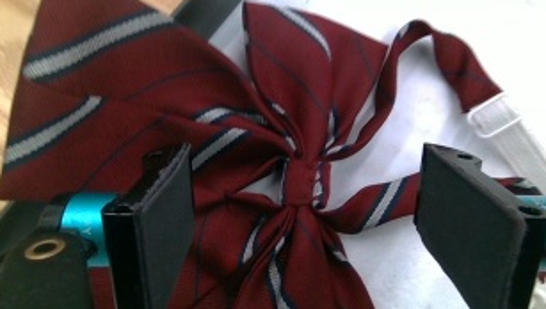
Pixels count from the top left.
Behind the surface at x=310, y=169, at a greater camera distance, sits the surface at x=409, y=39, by 2.1 centimetres.
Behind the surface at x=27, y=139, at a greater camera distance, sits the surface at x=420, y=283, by 3.5 centimetres.
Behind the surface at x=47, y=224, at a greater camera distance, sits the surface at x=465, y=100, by 7.1 centimetres.
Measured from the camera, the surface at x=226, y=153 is 12.8 centimetres away.
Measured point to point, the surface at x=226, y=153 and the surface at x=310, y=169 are 2.8 centimetres apart.
